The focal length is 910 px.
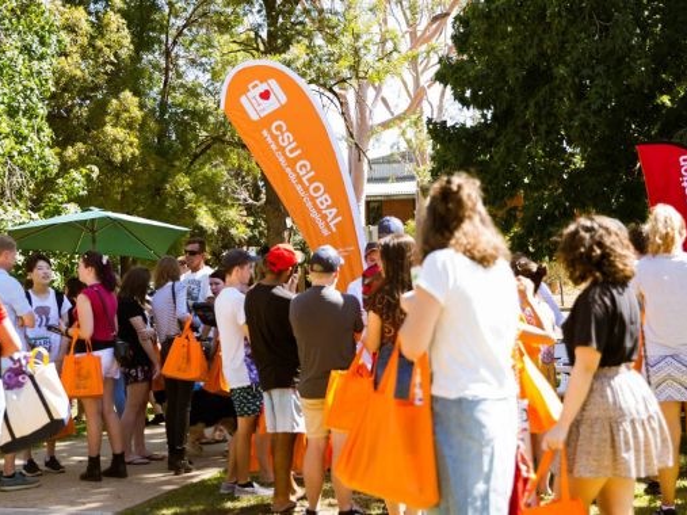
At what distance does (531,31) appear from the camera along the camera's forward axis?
43.2 ft

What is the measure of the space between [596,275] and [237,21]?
2173 centimetres

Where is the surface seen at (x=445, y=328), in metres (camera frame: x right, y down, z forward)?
(0.41, 0.29, 3.69)

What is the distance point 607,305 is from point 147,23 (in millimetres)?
23032

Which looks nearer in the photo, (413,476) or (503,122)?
(413,476)

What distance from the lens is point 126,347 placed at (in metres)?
8.16

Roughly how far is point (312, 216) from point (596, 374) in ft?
15.9

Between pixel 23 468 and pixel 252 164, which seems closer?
pixel 23 468

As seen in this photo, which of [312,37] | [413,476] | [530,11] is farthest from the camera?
[312,37]

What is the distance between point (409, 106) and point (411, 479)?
2984cm

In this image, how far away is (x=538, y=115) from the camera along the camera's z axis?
1341 cm

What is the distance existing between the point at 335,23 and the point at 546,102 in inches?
425

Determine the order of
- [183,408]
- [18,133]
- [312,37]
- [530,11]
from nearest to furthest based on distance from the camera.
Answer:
[183,408] → [530,11] → [18,133] → [312,37]

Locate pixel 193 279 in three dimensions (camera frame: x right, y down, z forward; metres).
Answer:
(-1.45, 0.22, 8.74)

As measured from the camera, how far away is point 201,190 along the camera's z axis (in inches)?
955

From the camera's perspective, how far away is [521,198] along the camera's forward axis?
15544 millimetres

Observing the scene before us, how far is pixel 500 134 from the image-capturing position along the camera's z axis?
14364mm

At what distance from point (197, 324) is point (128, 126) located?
15195 millimetres

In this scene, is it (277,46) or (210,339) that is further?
(277,46)

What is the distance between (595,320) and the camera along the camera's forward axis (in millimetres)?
4023

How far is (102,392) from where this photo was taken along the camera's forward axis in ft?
26.0

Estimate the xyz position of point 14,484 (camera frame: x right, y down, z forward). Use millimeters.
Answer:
(-2854, 1968, 7897)

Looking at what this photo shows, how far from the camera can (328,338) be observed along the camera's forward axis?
5.99 metres
